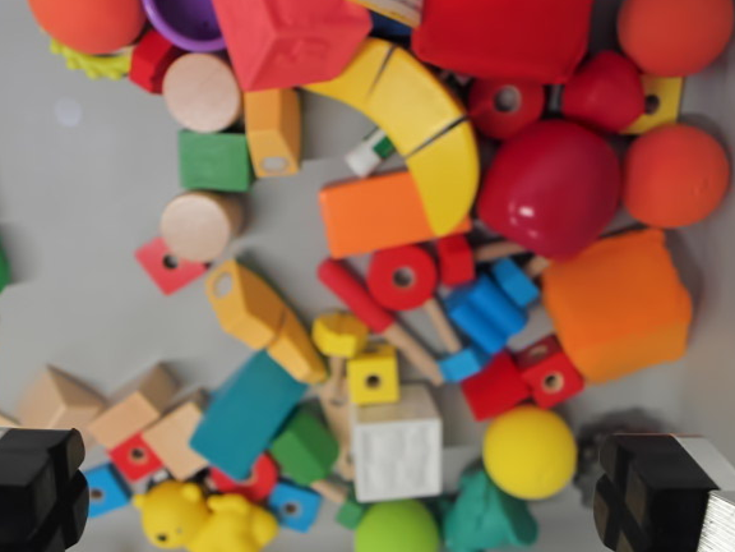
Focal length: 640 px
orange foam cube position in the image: (616, 306)
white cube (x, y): (397, 450)
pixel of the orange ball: (676, 175)
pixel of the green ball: (397, 542)
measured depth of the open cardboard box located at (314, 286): no open cardboard box in view
